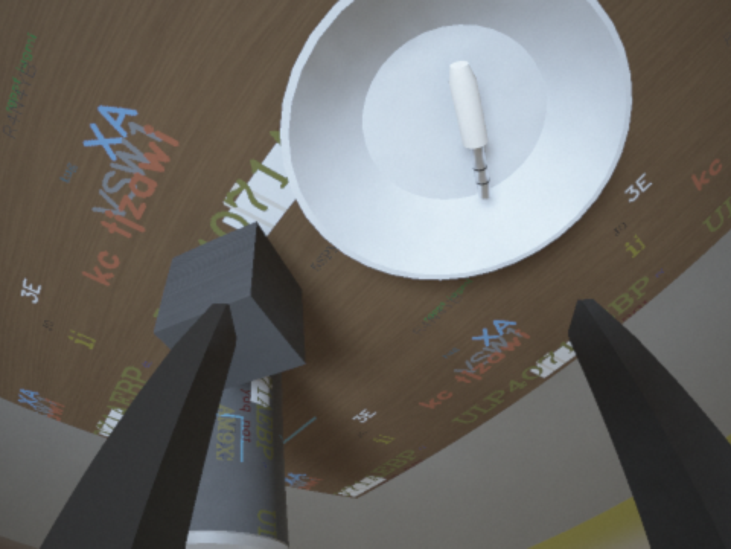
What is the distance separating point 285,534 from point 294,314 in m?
0.109

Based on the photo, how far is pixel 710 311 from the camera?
1.576m

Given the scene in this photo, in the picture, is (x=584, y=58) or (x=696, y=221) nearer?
(x=584, y=58)

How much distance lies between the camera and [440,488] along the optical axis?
2313 mm

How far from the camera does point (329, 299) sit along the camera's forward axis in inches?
9.93

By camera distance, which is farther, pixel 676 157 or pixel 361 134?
pixel 676 157

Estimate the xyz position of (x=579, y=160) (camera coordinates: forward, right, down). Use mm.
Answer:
(192, 98, -52)

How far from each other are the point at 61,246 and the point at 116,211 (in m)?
0.043

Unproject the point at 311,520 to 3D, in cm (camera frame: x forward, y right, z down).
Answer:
(243.7, -32.2, 144.3)

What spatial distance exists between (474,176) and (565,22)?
0.269ft

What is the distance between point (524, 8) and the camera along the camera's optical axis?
14.6cm

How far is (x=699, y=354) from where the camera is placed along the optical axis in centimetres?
181.5

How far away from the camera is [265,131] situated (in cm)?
18.2

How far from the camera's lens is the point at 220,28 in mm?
150

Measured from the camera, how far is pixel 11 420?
4.832ft

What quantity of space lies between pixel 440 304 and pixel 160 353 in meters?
0.174

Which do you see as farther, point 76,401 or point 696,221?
point 76,401
